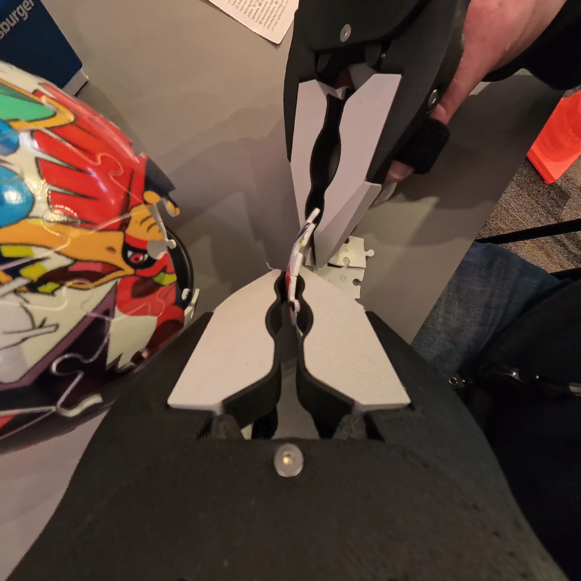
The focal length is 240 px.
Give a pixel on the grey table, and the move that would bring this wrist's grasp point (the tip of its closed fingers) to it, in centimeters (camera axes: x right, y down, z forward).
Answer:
[204,126], offset (-6.3, -10.9, 3.4)

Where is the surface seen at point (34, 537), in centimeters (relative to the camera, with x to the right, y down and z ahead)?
(-16.2, 15.7, 15.4)

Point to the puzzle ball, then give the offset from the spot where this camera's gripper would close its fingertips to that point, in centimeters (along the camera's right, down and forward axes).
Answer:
[78,235], offset (-5.1, -0.3, -8.4)

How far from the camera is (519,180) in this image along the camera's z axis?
1.054 m

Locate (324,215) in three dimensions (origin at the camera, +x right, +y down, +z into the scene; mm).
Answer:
(20, -44, 143)

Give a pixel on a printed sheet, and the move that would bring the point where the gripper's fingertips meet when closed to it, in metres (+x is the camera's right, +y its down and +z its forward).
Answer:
(260,15), offset (-0.023, -0.198, 0.042)

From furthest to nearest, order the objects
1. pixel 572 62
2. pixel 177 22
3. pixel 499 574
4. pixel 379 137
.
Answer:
pixel 177 22, pixel 572 62, pixel 379 137, pixel 499 574

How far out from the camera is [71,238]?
0.188 feet

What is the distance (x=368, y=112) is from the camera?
11.3 centimetres

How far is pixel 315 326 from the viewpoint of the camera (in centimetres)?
8.7

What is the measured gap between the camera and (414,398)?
0.211 ft

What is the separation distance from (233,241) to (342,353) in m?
0.130

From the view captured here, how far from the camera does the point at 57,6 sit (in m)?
0.163

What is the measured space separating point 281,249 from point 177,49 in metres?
0.161

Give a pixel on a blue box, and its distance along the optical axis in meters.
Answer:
(31, 41), 0.126 meters

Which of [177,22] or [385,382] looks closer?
[385,382]

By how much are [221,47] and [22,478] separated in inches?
12.68

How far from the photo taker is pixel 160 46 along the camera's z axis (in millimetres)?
173

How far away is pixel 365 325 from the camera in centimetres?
8.8

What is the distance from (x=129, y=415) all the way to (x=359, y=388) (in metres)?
0.059

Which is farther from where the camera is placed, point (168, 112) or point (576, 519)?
point (168, 112)
